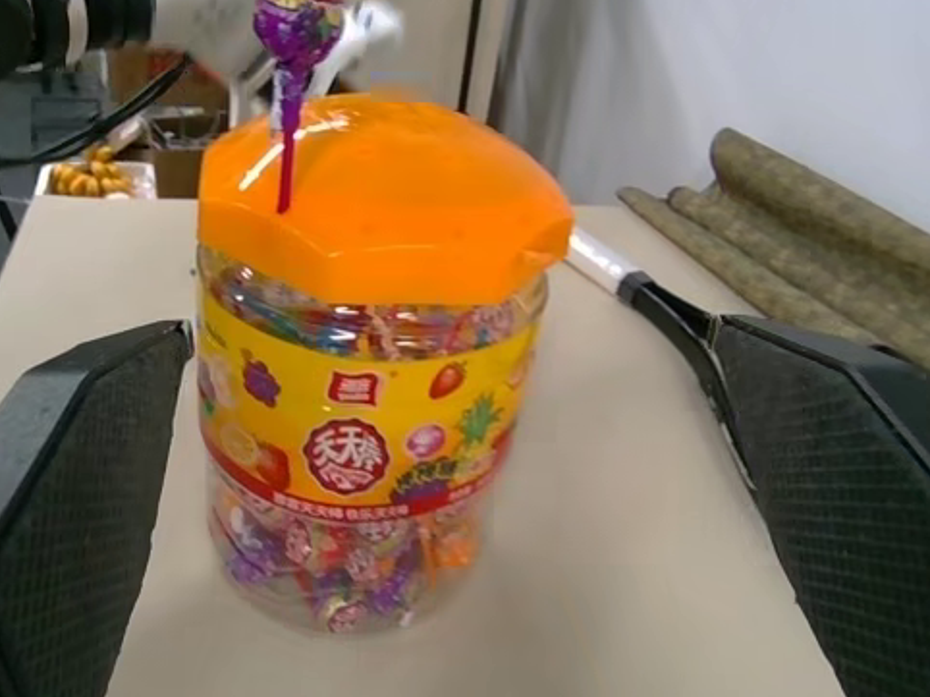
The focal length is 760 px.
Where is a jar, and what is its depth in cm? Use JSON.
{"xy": [365, 363], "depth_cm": 25.4}
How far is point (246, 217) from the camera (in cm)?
24.6
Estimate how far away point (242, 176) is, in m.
0.258
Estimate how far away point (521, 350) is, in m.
0.288
